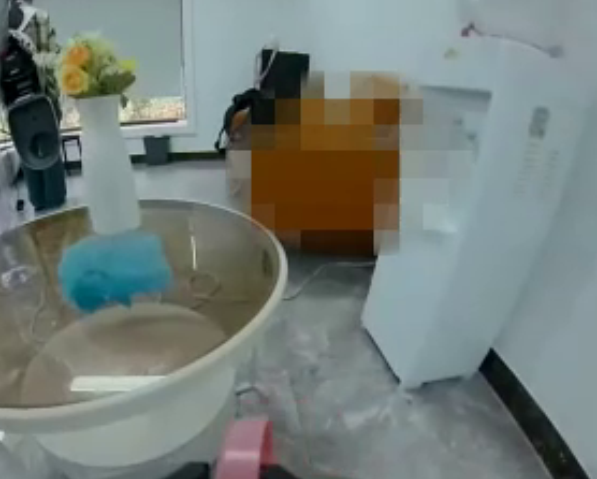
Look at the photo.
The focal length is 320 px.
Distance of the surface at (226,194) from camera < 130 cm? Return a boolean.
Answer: False
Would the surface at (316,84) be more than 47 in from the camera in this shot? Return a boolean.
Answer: True
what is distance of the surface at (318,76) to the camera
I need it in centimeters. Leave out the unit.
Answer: 259.2
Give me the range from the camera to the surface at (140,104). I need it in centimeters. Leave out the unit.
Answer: 338.7
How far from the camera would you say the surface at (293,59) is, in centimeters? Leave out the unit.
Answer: 280.9
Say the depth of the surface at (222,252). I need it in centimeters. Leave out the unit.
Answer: 61.6
